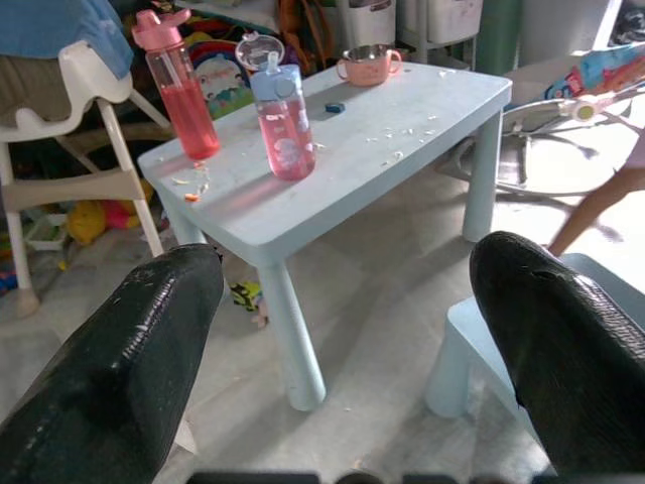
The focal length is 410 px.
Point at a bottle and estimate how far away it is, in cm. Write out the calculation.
Pixel: (276, 86)
Edge pixels: (259, 36), (303, 177)
Size in the image = √((303 − 259)² + (177 − 36)²) = 148 px
Physical size ≈ 24.2 cm
Depth = focal length × physical size / size in the image = 410 × 24.2 / 148 = 67.0 cm
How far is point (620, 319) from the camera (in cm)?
6.3
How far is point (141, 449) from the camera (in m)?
0.065
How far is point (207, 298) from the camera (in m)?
0.088
